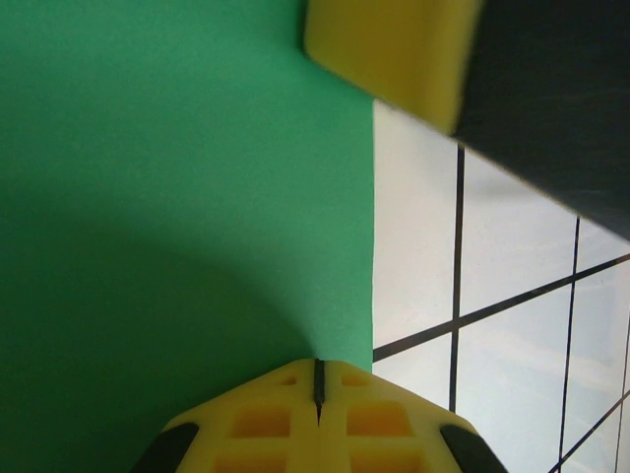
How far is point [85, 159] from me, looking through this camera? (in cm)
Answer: 6.3 cm
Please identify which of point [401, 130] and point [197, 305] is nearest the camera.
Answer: Point [197, 305]
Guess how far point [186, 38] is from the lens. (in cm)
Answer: 7.0 cm
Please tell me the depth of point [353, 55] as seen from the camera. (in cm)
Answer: 6.8 cm
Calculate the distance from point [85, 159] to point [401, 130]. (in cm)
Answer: 7.7 cm
